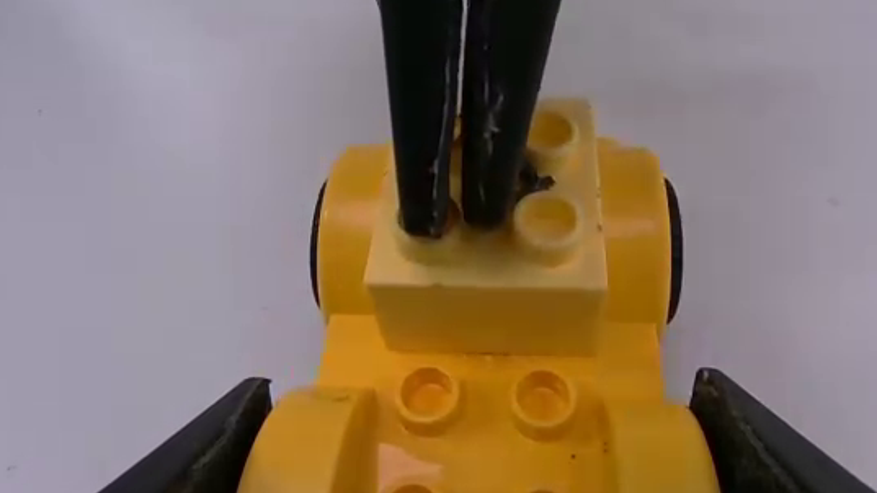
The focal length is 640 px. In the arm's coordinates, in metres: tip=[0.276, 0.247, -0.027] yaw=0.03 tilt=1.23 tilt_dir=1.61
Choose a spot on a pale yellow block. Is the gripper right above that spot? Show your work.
Pale yellow block: pixel (489, 304)
Going straight down, the gripper lands at: (483, 412)
Gap right in the image: about 0.002 m
Gap up in the image: about 0.006 m
Image right, in the arm's axes = (cos(yaw), sin(yaw)) = (cos(0.03), sin(0.03)) = (1.000, 0.030)
Image up, in the arm's axes = (-sin(yaw), cos(yaw)) = (-0.030, 1.000)
Move = gap right * image right + gap up * image up = 0.002 * (1.000, 0.030) + 0.006 * (-0.030, 1.000) = (0.002, 0.006) m
Goal = tip + move = (0.276, 0.247) + (0.002, 0.006) = (0.278, 0.253) m
Distance to move = sqrt(0.002^2 + 0.006^2) = 0.006 m
Lined up (within 0.02 m)? 0.006 < 0.02, so yes
